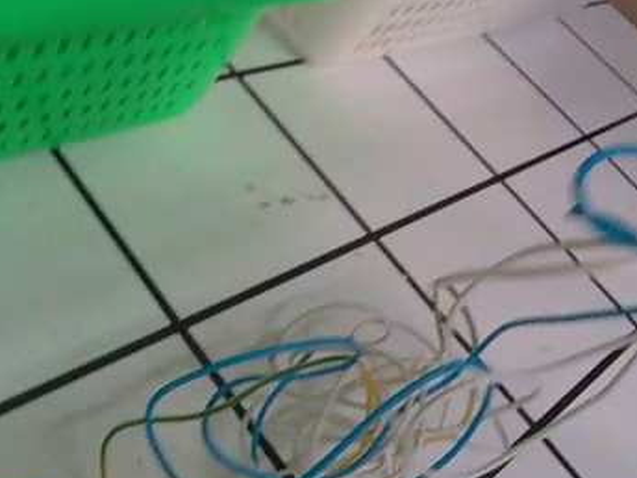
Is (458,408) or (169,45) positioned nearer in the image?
(169,45)

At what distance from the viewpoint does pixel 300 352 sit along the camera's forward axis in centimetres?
25.4

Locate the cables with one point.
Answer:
(343, 438)

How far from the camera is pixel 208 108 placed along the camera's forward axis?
12.38 inches

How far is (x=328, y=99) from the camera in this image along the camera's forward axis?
1.161ft

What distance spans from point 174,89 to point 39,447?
0.13m

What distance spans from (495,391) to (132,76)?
0.17m

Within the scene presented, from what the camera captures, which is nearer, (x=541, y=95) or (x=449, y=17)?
(x=449, y=17)

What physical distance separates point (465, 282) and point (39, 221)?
0.565 ft

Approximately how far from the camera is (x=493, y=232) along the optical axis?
1.125 feet

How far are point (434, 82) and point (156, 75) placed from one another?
7.83 inches

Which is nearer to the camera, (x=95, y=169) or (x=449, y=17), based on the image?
(x=95, y=169)

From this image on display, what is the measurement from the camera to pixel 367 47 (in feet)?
1.19

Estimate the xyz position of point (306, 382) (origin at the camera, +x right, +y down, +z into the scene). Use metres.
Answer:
(-0.004, 0.049, 0.248)

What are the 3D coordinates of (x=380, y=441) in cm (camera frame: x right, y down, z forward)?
(2.0, 6.5, 23.3)

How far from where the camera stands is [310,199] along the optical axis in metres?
0.30

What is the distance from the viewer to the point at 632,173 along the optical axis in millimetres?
435

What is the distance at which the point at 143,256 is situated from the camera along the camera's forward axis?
0.25 meters
